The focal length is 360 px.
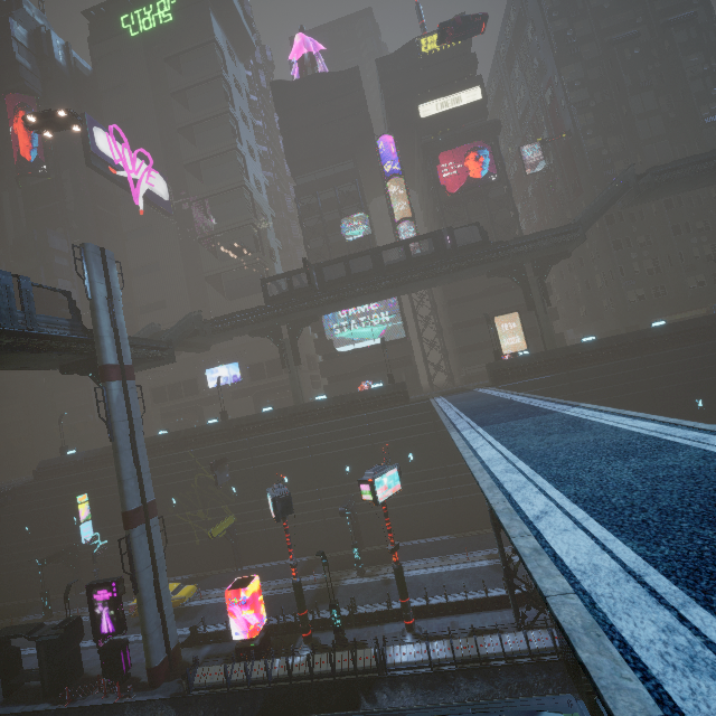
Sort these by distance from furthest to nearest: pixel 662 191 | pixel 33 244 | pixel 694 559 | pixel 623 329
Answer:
pixel 33 244 → pixel 623 329 → pixel 662 191 → pixel 694 559

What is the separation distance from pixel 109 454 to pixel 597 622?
46140mm

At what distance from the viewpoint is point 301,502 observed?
34.1 m

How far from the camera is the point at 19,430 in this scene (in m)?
56.7

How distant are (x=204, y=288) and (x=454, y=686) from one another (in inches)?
2068

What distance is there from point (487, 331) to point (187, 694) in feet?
131

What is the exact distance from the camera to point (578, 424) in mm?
10125

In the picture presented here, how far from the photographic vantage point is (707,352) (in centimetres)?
2930

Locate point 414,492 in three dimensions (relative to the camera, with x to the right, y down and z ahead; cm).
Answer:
(514, 1227, 3259)

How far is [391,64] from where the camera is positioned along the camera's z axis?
45.8 m

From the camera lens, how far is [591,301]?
44094 millimetres

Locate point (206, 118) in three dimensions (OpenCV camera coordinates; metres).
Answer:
(-23.16, -36.66, 54.69)

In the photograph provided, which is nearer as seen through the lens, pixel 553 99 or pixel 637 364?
pixel 637 364

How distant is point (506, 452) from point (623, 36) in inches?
2222

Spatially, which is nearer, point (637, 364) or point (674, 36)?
point (637, 364)

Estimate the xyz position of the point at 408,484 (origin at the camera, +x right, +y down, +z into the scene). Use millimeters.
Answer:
(4621, 11527, 32500)

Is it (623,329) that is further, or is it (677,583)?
(623,329)

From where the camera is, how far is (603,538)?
422 centimetres

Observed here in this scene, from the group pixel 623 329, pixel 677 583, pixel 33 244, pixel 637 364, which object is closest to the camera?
pixel 677 583

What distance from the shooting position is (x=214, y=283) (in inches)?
2116

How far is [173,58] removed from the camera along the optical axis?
186 feet

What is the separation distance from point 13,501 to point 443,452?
4632 centimetres

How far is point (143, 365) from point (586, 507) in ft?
109
